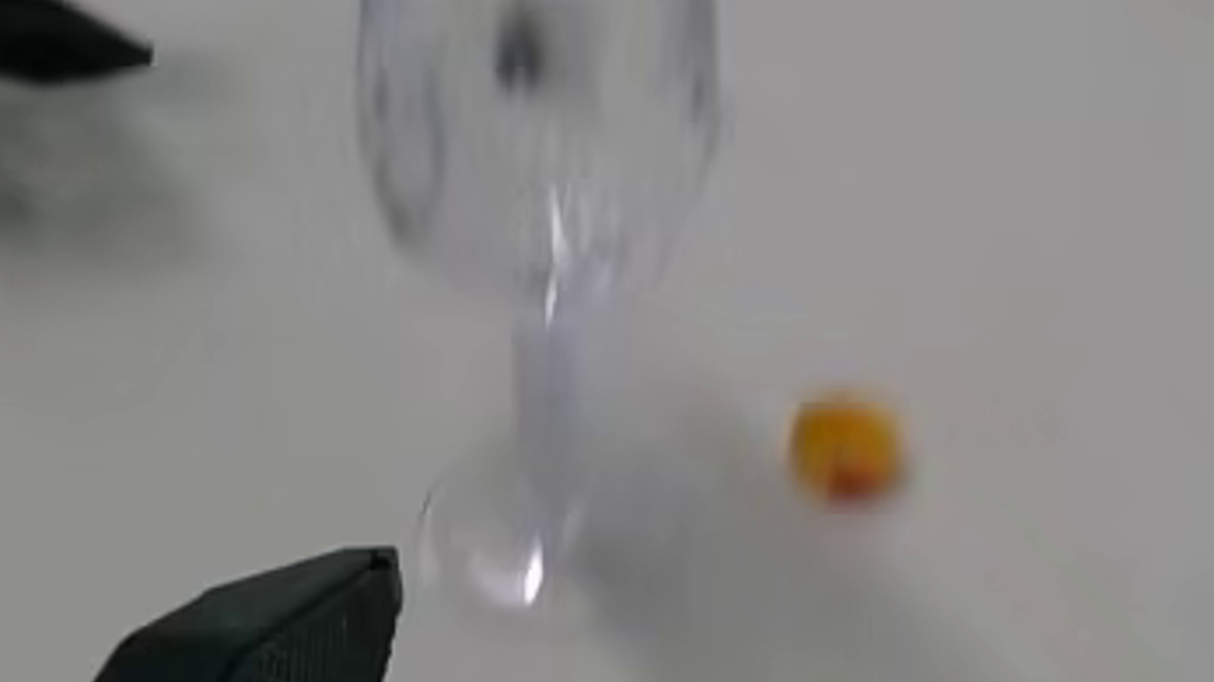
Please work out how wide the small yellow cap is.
around 3.1 cm

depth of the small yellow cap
around 37.4 cm

